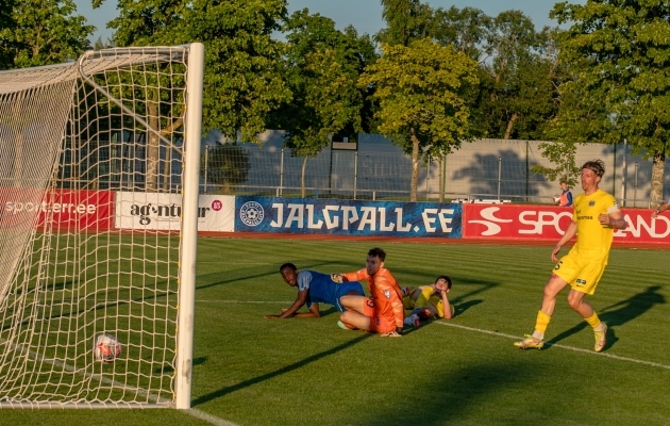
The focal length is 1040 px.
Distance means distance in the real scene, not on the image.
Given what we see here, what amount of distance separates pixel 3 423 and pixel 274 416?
1.93m

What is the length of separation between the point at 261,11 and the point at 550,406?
1519 inches

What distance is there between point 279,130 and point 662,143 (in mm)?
20325

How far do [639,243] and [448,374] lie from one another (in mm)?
26706

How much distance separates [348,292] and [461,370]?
9.55 ft

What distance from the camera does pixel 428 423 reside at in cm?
757

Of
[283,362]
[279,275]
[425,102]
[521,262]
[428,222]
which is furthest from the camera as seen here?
[425,102]

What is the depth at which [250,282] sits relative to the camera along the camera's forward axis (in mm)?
18047

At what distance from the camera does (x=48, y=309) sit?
13867 mm

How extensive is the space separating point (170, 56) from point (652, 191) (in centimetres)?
4246

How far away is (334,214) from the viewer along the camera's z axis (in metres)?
34.1

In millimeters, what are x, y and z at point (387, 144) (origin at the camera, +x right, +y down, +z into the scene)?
(3189, -4156, 62906)

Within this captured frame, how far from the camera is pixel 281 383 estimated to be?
8.90 metres

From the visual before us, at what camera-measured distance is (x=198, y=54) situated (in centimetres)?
799

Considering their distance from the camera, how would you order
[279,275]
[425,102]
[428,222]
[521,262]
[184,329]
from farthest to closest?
[425,102], [428,222], [521,262], [279,275], [184,329]

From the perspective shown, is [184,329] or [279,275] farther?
[279,275]

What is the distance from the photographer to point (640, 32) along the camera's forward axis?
4672 centimetres

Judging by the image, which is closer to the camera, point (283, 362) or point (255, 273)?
point (283, 362)

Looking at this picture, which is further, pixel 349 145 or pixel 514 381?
pixel 349 145

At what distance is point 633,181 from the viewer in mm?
55469

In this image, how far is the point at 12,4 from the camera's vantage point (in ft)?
141

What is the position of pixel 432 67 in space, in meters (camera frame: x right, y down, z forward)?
(5.30, -7.90, 56.53)

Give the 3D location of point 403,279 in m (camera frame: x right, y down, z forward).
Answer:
(1.28, 1.24, 19.41)
